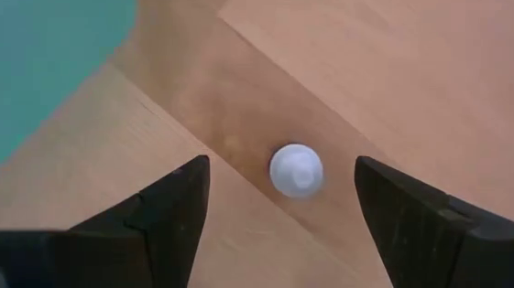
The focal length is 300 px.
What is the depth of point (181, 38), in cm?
13.7
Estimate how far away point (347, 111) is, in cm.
13.4
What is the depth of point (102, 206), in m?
0.134
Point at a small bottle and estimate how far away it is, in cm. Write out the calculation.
Location: (295, 169)
Edge pixels: (269, 170), (322, 170)
Apparent size = 322 − 269 = 53 px
Real size ≈ 2.2 cm
Depth = focal length × real size ÷ apparent size = 300 × 2.2 ÷ 53 = 12.5 cm
